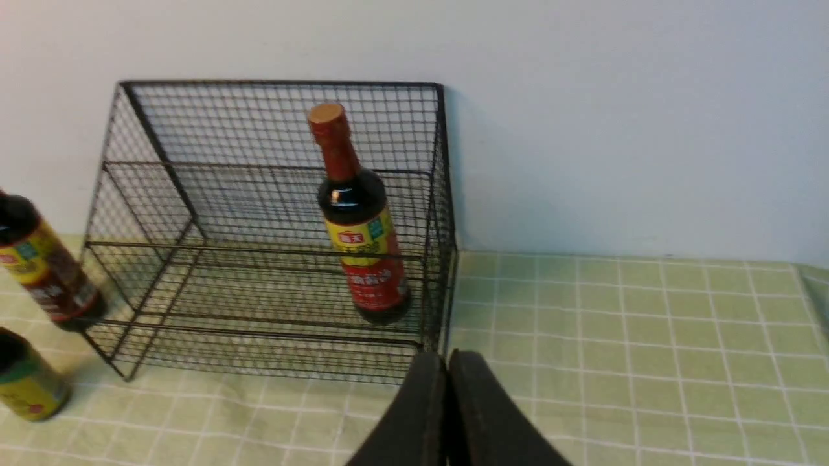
Can you tell whether the rack at x=211, y=259 is broader than 55 cm?
A. No
B. Yes
Answer: A. No
From where this photo was taken, how far away is the brown cap at x=326, y=115?
A. 48 cm
B. 105 cm
Answer: A. 48 cm
The brown cap at x=326, y=115: how wide?
A. 3 cm
B. 5 cm
Answer: A. 3 cm
Please compute the straight-line distance between the short bottle at x=352, y=189 and the rack at x=211, y=259.
A. 37 cm
B. 4 cm
C. 17 cm
D. 8 cm
Answer: A. 37 cm
